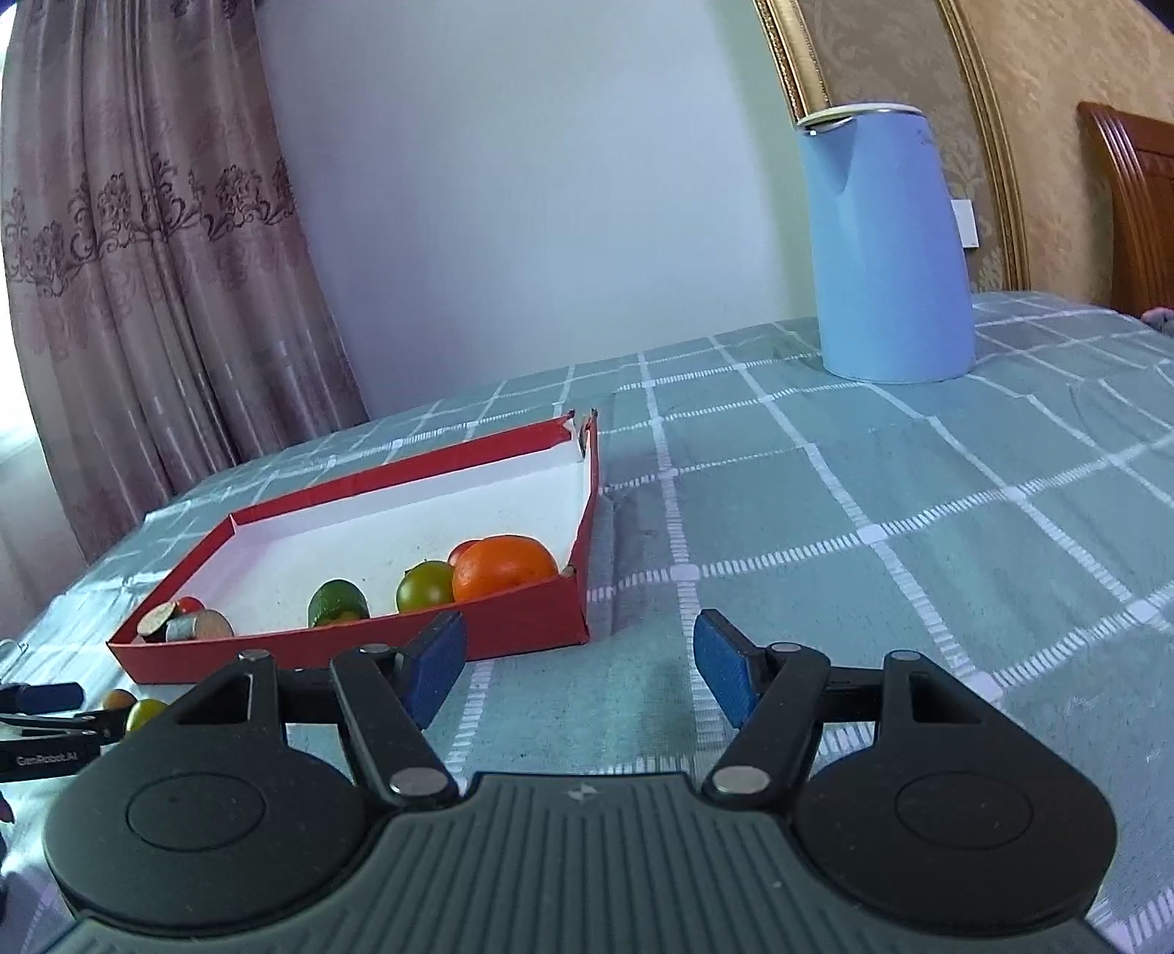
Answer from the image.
**If the orange fruit seen at (507, 561) were nudged slightly to the left from the camera's view, would the orange fruit seen at (507, 561) and the pale blue jug end up further apart or closer together?**
further apart

**If claim one is that the orange fruit seen at (507, 561) is narrower than the pale blue jug and claim two is that the orange fruit seen at (507, 561) is wider than the pale blue jug, which is mistaken, claim two or claim one?**
claim two

**After the pale blue jug and the orange fruit seen at (507, 561) trade places, the pale blue jug ends up on which side of where it started in the image, left or right?**
left

**With image rows numbered from the top starting at zero, is the row number of the pale blue jug larger than that of the orange fruit seen at (507, 561)?**
no

**Is the claim 'the orange fruit seen at (507, 561) is nearer the camera than the pale blue jug' false?**
no

**Would a photo of the pale blue jug taken from the same distance as one of the orange fruit seen at (507, 561) show it smaller?**
no

